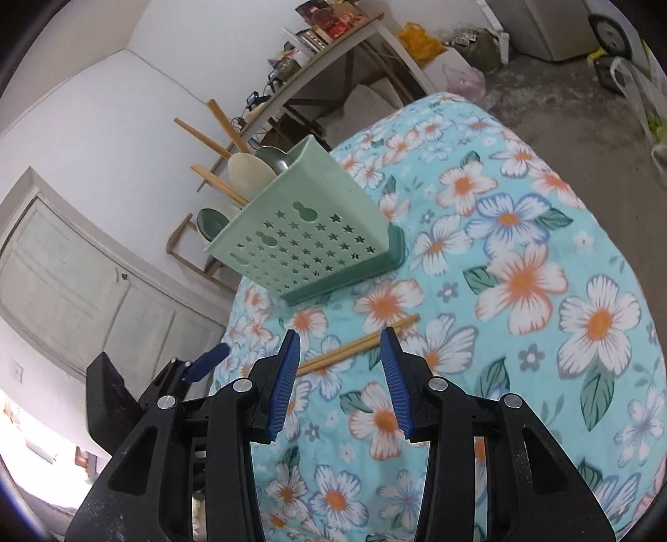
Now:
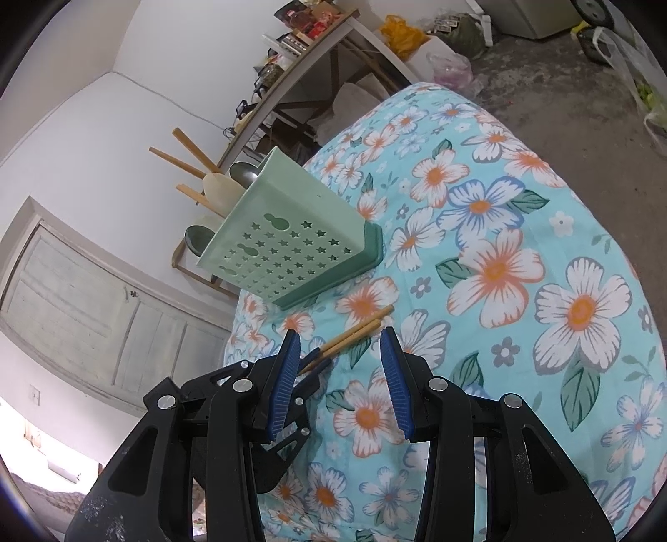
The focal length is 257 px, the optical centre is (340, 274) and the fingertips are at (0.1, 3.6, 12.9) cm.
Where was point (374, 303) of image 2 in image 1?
[396, 305]
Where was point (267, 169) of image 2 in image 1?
[305, 155]
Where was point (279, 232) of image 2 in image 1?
[305, 223]
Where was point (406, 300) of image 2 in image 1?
[431, 303]
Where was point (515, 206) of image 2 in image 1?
[542, 222]
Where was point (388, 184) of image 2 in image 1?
[412, 187]
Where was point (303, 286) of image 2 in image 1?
[316, 282]
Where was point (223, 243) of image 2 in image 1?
[241, 229]
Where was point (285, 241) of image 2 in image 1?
[309, 233]
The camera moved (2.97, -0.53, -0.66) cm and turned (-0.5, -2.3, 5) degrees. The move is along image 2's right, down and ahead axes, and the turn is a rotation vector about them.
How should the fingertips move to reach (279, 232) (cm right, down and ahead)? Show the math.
Same point in image 1: (305, 223)
Lens distortion: small
With the camera's turn undone = (305, 223) rotated by (0.5, 2.3, -5) degrees = (311, 224)
Shift in x = 311 - 279 = 32 px
Pixels from centre = 311 - 340 = -29 px
Depth = (focal length * move right - pixels from centre * move ahead) / shift = (257 * 2.97 - (-29) * (-0.66)) / 32 = (763.29 - 19.14) / 32 = 744.15 / 32 = 23.3 cm
Right of the camera ≈ -5.7 cm
Down from the camera ≈ -3.9 cm
Offset = (right, down, depth) - fingertips = (-5.7, -3.9, 23.3) - (0.1, 3.6, 12.9) = (-5.8, -7.5, 10.4) cm
Would closing now pinch that exact spot? no
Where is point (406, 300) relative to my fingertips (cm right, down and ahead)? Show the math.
Same point in image 1: (431, 303)
Lens distortion: too large to triangulate
Depth ≈ 19.5 cm
Right of the camera = (x - centre x) * depth / focal length = (406 - 340) * 19.5 / 257 = 5.0 cm
Down from the camera = (y - centre y) * depth / focal length = (300 - 274) * 19.5 / 257 = 2.0 cm
Offset = (right, down, depth) - fingertips = (5.0, 2.0, 19.5) - (0.1, 3.6, 12.9) = (4.9, -1.6, 6.6) cm
Would closing now pinch that exact spot? no
